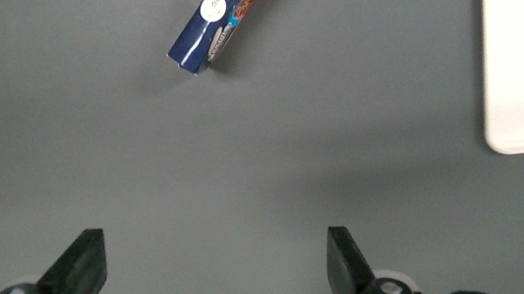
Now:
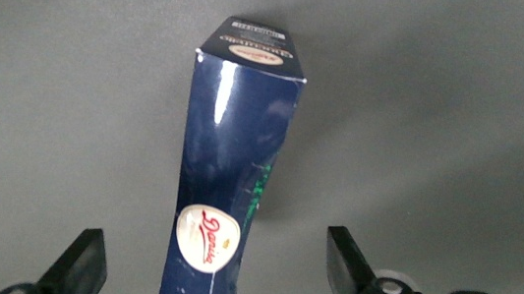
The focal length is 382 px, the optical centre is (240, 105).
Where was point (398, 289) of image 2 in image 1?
on the gripper
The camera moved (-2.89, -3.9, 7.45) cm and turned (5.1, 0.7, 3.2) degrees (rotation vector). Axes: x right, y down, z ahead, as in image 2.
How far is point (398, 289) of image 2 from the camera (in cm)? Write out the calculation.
Match in image 1: it moves with the camera, so can't triangulate
Depth by eye ≈ 10.1 cm
